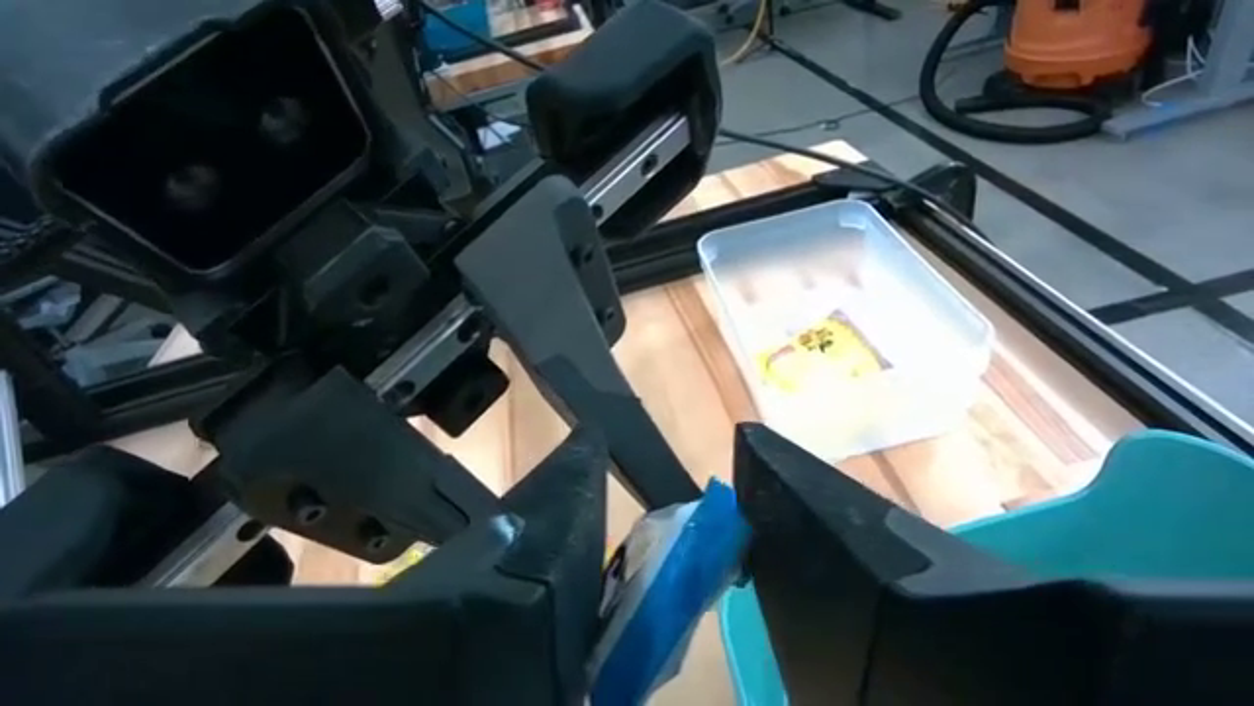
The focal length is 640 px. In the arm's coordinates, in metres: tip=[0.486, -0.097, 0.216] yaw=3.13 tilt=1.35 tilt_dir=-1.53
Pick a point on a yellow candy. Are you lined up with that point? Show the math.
Yellow candy: at (819, 353)
Where the gripper would land if lowered vertically: (692, 487)
Error right in the picture ≈ 0.082 m
Error up in the picture ≈ 0.270 m
Picture right, in the arm's axes = (cos(yaw), sin(yaw)) = (cos(3.13), sin(3.13)) = (-1.000, 0.012)
Picture up, in the arm's axes = (-sin(yaw), cos(yaw)) = (-0.012, -1.000)
Move = error right × picture right + error up × picture up = 0.082 × (-1.000, 0.012) + 0.270 × (-0.012, -1.000) = (-0.085, -0.269) m
New position = tip + move = (0.486, -0.097) + (-0.085, -0.269) = (0.401, -0.366) m
Distance to move = √((-0.085)² + (-0.269)²) = 0.282 m
Lined up (within 0.02 m)? 0.282 ≥ 0.02, so no
